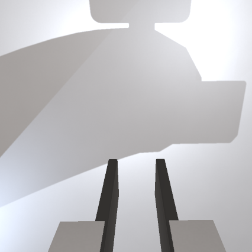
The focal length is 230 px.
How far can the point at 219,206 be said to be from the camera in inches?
7.32

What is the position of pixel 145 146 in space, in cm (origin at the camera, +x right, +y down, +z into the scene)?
(1.4, 1.5, 16.9)

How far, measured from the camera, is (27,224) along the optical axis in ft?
0.638

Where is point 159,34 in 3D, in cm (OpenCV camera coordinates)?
(2.1, -5.5, 14.5)

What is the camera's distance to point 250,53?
0.147m

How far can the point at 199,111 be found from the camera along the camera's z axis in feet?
0.524

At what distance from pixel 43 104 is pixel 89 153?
46mm

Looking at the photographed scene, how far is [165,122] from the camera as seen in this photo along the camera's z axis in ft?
0.534

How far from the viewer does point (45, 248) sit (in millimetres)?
203

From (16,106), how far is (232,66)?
0.144 meters

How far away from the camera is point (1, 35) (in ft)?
0.483

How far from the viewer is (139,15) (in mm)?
142

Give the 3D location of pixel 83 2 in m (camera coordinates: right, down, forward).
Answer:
(-0.024, -0.071, 0.140)

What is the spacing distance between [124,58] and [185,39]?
3.9 cm

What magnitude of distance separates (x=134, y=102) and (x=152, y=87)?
0.016 m

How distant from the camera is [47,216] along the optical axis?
0.191 m

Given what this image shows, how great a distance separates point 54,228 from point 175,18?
182mm
